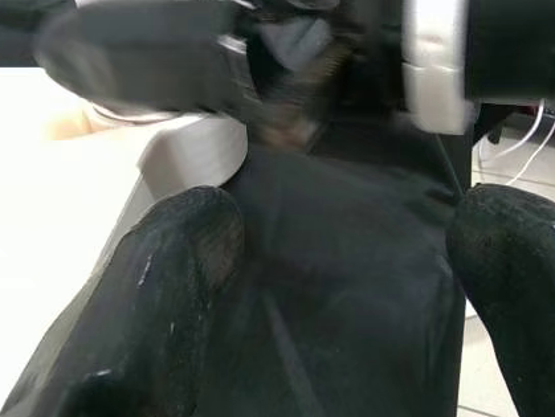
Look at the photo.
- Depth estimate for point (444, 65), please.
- around 11.0 cm
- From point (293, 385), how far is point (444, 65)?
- around 8.3 cm
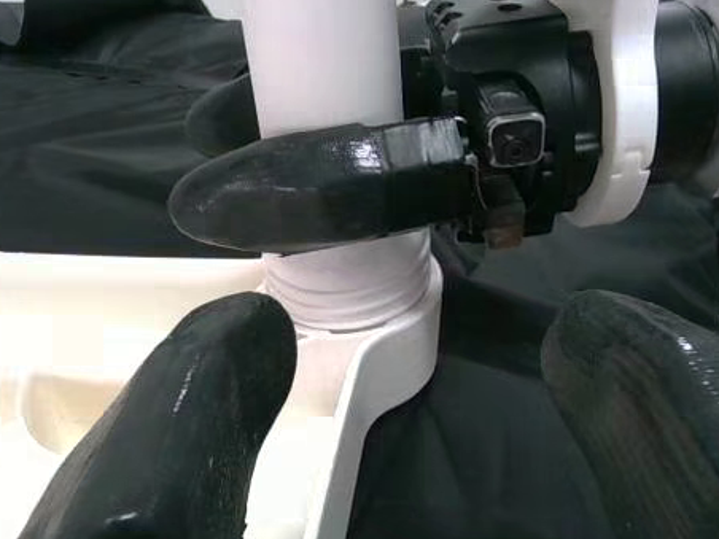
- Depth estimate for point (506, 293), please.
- around 21.8 cm
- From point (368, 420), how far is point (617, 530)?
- around 9.9 cm
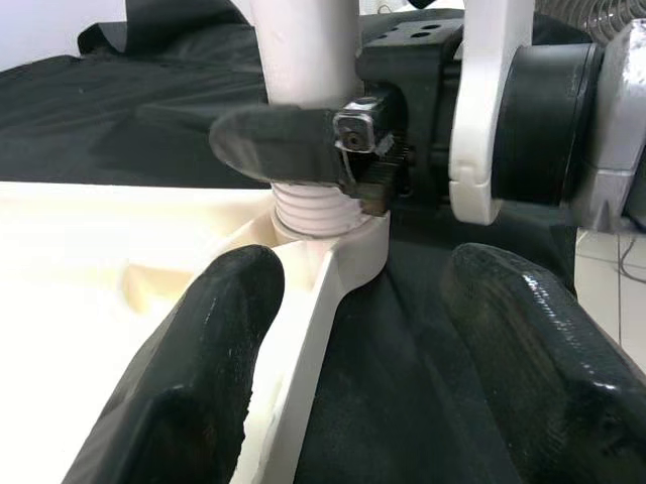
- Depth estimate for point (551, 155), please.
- around 10.4 cm
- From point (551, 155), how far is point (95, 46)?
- around 58.5 cm
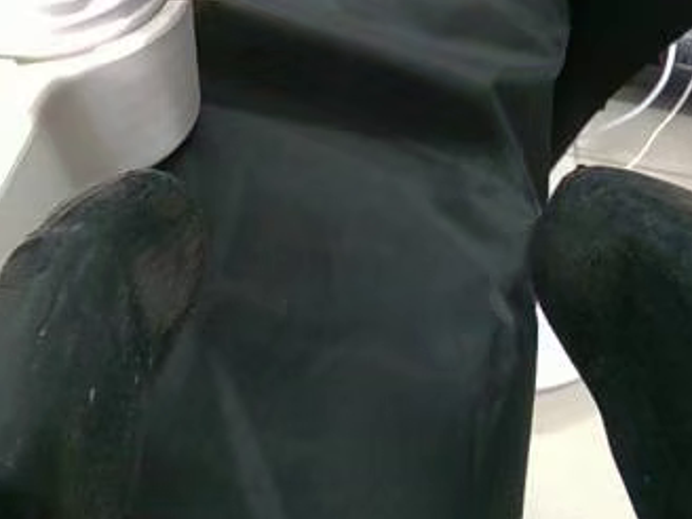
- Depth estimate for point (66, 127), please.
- around 15.5 cm
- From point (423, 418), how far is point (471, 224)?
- around 4.8 cm
